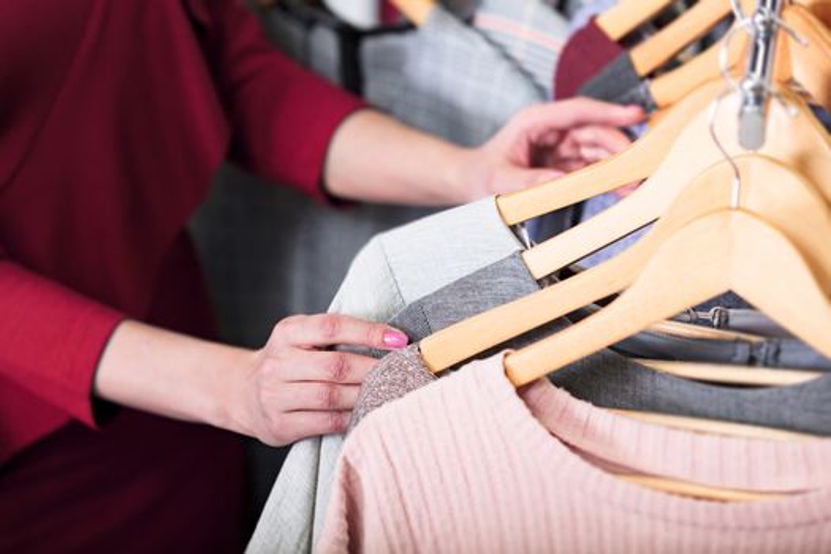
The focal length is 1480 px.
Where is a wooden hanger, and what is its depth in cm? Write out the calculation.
Position in the image: (684, 168)
Edge pixels: (523, 257), (814, 117)
Apparent size = sqrt((814 - 523)^2 + (257 - 117)^2) = 323 px
Actual size ≈ 29.0 cm
Depth = focal length * actual size / apparent size = 1480 * 29.0 / 323 = 132.9 cm
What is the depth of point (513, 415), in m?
1.260
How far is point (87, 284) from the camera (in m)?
1.866
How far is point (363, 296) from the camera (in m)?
1.411
